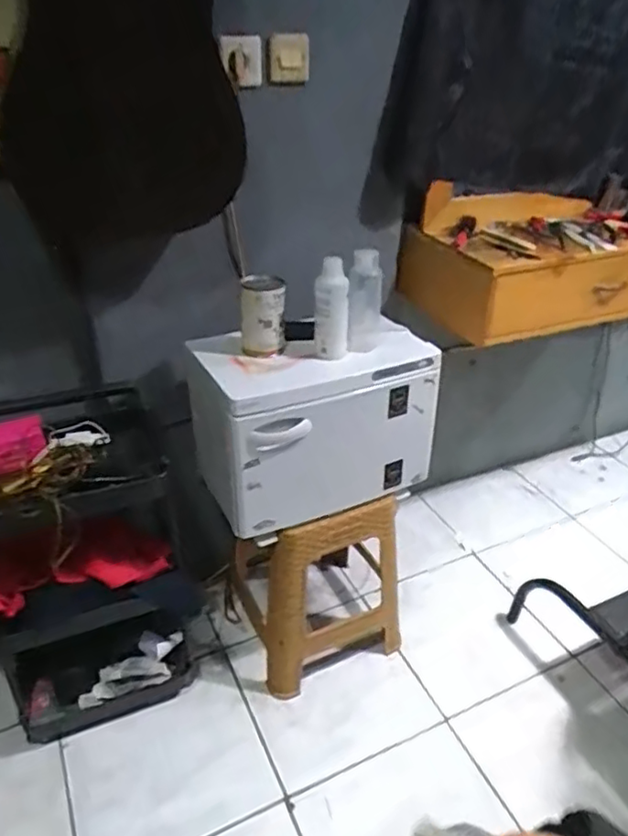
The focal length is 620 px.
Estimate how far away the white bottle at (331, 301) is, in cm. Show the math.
Edge pixels: (331, 256), (331, 360)
Real size ≈ 20.0 cm
Size in the image = 360 − 256 = 104 px
Distance from the camera = focal length × real size ÷ size in the image = 620 × 20.0 ÷ 104 = 119.2 cm
